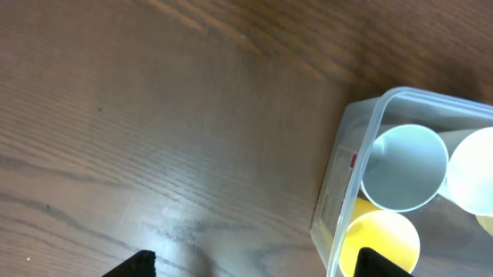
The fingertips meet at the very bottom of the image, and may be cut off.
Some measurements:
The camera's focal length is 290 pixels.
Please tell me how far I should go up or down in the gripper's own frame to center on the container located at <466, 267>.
21.5 centimeters down
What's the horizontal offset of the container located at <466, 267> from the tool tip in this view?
28.1 centimeters right
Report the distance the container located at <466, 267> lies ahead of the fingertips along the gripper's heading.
20.3 centimeters
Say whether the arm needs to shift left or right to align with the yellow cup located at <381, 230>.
right
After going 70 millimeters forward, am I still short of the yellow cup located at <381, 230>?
yes
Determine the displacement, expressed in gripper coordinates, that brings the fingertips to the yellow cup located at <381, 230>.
12.8 centimeters right, 11.2 centimeters down, 15.2 centimeters forward
